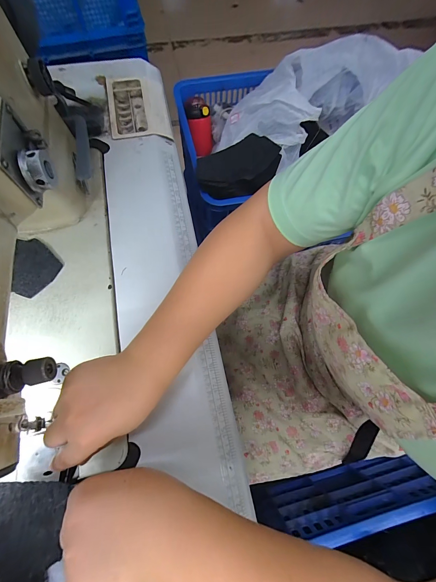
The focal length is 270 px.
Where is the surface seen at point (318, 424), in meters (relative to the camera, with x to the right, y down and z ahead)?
(0.167, 0.221, 0.440)

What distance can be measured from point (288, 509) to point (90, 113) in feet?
2.625

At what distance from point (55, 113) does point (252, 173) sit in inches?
13.99

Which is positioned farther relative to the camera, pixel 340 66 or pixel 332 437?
pixel 340 66

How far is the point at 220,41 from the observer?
6.424 feet

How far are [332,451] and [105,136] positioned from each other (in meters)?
0.644

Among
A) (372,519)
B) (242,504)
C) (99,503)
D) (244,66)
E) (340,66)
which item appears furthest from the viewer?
(244,66)

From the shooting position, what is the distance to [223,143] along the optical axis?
700mm

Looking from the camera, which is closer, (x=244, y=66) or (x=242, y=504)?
(x=242, y=504)

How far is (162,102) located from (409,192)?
48.3 cm

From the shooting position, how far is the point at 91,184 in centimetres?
42.0

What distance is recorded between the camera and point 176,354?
26.5cm

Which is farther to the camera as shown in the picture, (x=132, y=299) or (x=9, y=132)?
(x=132, y=299)

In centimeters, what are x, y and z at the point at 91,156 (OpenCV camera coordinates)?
(-20.8, -22.2, 44.2)

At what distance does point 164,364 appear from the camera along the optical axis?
10.24 inches

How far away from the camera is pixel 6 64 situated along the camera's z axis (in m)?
0.268

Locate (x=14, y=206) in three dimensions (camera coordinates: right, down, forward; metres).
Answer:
(-0.188, -0.077, 0.248)

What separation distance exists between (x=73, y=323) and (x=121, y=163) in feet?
0.868

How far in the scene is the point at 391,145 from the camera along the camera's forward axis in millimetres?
183

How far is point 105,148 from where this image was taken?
44.4cm

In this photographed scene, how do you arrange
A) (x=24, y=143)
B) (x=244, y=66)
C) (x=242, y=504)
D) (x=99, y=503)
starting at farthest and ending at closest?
(x=244, y=66) → (x=242, y=504) → (x=24, y=143) → (x=99, y=503)

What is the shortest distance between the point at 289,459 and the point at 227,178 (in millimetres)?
544

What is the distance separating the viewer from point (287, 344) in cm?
47.9
